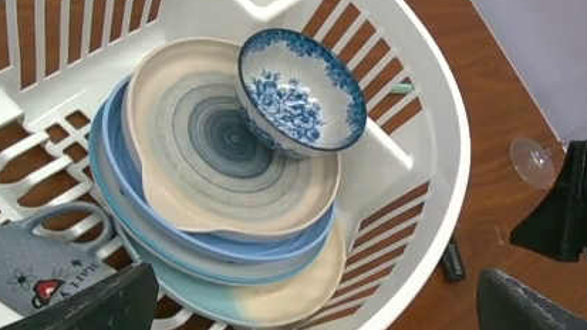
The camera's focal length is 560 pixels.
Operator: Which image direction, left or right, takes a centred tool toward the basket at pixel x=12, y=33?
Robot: left
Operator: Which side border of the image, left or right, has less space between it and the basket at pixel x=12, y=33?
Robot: left
